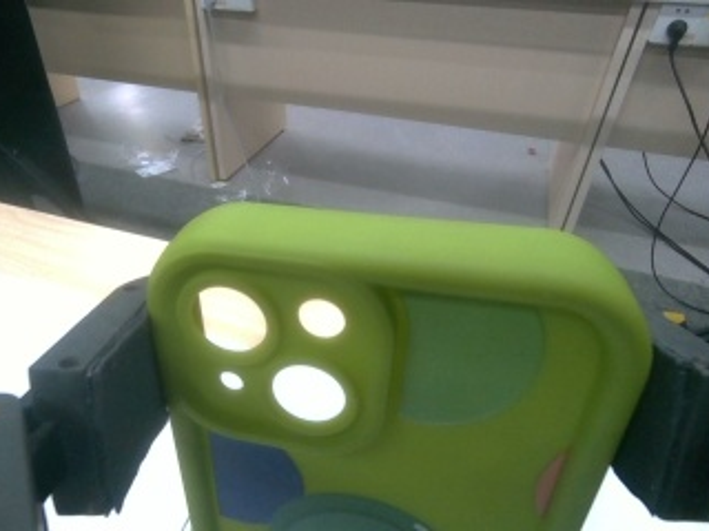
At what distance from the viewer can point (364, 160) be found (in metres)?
1.975

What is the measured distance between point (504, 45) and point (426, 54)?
20.2 centimetres

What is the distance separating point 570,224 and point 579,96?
1.397 feet

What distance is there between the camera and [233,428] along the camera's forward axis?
0.085 meters

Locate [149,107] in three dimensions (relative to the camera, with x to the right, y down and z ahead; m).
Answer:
(-1.022, -0.790, 2.322)

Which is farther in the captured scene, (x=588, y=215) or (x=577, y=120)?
(x=588, y=215)

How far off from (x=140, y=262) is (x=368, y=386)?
337mm

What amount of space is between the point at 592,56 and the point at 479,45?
277 mm

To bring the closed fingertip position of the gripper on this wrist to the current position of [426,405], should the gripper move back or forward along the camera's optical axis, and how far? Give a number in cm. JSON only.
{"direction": "back", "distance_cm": 3.3}

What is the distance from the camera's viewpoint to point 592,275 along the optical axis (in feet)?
0.227

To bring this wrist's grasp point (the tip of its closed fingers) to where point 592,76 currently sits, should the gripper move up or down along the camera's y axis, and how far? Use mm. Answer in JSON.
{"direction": "up", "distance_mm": 496}

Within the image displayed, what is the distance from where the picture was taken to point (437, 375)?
0.253 feet

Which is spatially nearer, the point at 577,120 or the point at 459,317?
the point at 459,317

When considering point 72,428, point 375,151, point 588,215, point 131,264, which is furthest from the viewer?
point 375,151

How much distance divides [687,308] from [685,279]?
0.453ft

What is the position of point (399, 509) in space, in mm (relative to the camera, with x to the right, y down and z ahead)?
(8, 45, 88)

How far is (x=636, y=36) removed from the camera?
1.177 metres

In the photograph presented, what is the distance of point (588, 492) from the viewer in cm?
8.0

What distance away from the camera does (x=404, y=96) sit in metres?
1.450

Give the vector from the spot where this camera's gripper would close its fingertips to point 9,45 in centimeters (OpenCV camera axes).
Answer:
(-82.3, -53.5, 96.9)

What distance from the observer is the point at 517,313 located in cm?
7.2

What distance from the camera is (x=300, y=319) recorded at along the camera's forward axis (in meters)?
0.076

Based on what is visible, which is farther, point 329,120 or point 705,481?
point 329,120

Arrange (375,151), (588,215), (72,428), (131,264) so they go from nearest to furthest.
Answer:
(72,428)
(131,264)
(588,215)
(375,151)

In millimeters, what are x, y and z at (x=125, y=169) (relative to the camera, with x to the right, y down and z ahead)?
(-892, -375, 1806)

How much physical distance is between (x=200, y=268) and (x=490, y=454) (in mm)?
56

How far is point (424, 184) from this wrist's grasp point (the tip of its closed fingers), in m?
1.789
